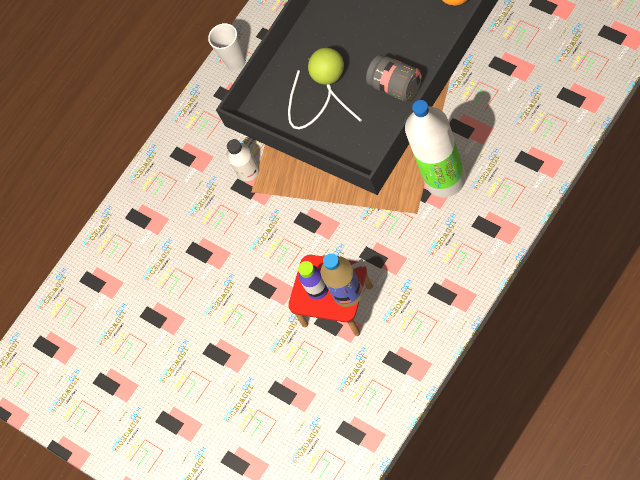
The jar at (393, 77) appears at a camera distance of 3.59 m.
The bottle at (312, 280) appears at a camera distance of 3.32 m.
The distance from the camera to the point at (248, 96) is 3.74 m.
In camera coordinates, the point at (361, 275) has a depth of 3.39 m.
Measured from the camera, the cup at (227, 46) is 3.68 m away.
